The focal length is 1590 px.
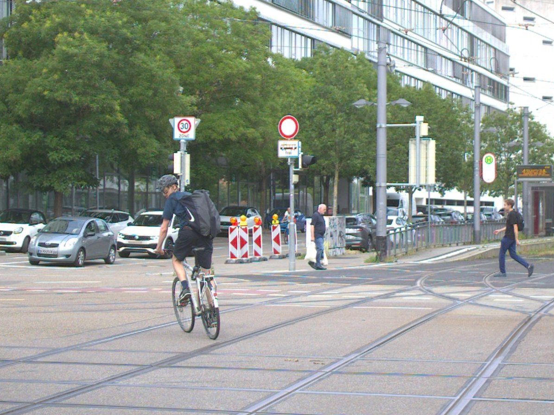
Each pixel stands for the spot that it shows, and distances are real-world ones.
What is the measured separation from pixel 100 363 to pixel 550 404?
4874 mm

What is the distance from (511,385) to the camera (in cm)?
1396

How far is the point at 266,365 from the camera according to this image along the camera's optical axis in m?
15.5

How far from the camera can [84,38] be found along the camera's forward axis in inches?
2229

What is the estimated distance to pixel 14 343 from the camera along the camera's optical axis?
59.1 feet

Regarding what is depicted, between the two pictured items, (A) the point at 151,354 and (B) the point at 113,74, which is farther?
(B) the point at 113,74

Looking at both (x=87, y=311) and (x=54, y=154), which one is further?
(x=54, y=154)

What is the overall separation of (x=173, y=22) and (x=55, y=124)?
6.62 m

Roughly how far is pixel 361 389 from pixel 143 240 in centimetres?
4203

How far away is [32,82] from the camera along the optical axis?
5809 centimetres

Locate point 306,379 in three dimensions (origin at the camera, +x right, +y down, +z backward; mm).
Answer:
(271, 1545, -14389)

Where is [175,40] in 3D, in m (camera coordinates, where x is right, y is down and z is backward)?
(-3.87, -6.32, -60.66)

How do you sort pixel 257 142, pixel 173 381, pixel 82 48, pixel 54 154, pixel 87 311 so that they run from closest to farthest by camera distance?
1. pixel 173 381
2. pixel 87 311
3. pixel 82 48
4. pixel 54 154
5. pixel 257 142

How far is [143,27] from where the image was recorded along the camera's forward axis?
58.7 meters

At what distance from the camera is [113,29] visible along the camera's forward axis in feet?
191

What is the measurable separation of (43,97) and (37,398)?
1795 inches

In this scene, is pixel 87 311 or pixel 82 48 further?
pixel 82 48

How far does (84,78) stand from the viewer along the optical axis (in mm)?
56709

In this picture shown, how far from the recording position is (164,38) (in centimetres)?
6021

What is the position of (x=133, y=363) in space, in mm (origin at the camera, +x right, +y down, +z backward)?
(-1422, 1535, -15662)

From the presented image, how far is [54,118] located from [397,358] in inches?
1759

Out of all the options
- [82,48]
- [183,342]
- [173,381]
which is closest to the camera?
[173,381]

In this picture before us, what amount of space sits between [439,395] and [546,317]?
1009 centimetres
